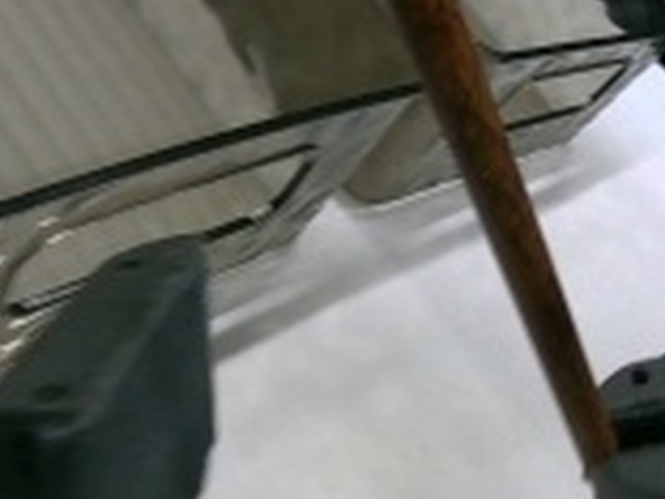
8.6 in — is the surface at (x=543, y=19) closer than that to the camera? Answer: No.
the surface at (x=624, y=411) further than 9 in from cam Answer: No.
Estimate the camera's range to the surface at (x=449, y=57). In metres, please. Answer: 0.078 m.
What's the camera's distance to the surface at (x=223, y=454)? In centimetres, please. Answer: 24.0 cm.
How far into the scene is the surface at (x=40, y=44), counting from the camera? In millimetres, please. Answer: 287 mm.
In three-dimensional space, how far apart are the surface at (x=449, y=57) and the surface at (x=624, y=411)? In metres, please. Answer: 0.083 m.
